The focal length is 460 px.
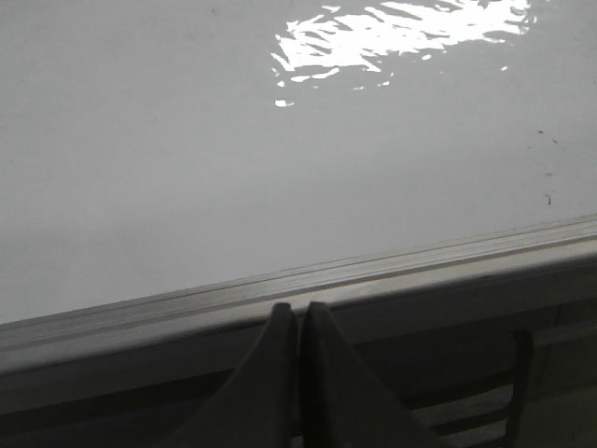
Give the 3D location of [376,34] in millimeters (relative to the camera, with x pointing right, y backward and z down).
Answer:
(35, -210, -78)

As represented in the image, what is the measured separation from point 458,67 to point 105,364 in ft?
0.62

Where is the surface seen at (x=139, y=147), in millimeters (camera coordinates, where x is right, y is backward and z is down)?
(-69, -198, -25)

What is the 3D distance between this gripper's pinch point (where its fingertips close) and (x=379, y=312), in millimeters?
74

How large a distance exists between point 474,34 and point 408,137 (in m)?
0.06

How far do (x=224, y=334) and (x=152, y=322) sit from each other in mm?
26

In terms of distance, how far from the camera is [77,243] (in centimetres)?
19.1

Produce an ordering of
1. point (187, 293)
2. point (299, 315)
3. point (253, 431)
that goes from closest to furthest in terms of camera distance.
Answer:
point (253, 431), point (299, 315), point (187, 293)

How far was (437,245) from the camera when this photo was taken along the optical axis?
0.20m

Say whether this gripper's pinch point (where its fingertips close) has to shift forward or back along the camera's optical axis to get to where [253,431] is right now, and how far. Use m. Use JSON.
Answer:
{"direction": "back", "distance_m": 0.053}

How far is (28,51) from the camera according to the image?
20.1 cm

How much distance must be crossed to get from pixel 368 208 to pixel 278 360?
12.2cm

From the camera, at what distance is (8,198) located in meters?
0.19

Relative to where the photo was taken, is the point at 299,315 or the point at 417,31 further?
the point at 417,31

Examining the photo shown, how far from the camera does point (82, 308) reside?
7.36 inches

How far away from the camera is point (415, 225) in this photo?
19.8 cm

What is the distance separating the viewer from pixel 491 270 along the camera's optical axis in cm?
18.4

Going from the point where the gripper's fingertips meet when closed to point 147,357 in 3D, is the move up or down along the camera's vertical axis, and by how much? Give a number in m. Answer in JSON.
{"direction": "down", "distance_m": 0.022}

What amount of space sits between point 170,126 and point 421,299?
0.419 feet

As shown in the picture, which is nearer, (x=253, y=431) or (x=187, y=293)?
(x=253, y=431)

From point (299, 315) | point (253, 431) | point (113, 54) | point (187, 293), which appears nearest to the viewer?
point (253, 431)

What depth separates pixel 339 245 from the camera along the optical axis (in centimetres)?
19.5

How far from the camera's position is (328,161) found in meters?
0.20

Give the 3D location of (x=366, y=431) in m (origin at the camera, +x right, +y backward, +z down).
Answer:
(0.009, -0.064, 0.031)

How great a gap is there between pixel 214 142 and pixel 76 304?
0.284 ft

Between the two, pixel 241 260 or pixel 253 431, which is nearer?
pixel 253 431

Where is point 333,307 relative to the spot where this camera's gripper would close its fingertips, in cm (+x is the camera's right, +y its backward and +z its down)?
(1.4, -6.4, 0.7)
